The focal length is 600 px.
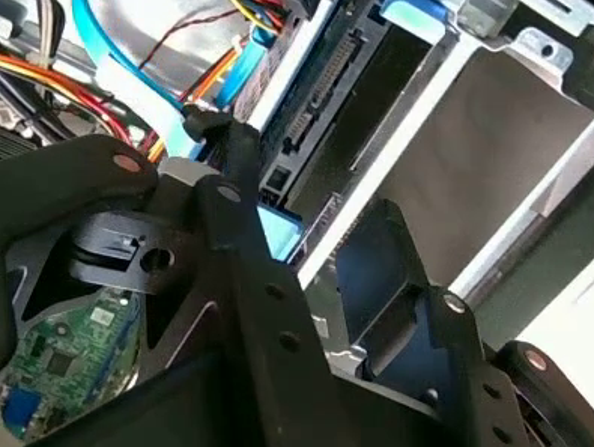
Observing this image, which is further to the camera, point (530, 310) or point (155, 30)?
point (155, 30)

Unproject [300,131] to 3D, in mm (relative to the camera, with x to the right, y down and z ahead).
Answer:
(1, -27, 177)

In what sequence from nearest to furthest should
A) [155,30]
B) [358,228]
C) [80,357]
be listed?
1. [358,228]
2. [155,30]
3. [80,357]

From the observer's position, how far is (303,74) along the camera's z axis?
0.570ft

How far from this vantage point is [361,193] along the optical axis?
187 millimetres

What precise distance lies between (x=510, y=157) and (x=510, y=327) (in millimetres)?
61

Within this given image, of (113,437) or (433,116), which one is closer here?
(113,437)

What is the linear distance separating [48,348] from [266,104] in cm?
29.3

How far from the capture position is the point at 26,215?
0.266ft

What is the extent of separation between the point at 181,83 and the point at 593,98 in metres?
0.220

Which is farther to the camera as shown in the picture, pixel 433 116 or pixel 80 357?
pixel 80 357

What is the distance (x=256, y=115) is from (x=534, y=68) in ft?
0.264

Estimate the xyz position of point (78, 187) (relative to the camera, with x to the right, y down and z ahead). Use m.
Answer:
(-0.034, -0.006, 0.092)

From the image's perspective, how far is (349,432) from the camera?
2.80 inches

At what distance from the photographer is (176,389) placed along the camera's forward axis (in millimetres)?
73

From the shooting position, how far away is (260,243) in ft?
0.333

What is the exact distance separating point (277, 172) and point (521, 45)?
0.249ft

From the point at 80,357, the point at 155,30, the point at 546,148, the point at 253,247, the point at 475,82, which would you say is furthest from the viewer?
the point at 80,357

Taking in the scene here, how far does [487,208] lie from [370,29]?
0.082 m

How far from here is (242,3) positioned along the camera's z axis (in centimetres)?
19.7

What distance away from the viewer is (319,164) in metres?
0.182

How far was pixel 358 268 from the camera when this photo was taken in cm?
14.5

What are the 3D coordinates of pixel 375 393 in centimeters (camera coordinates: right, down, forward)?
(1.2, 2.6, 9.0)
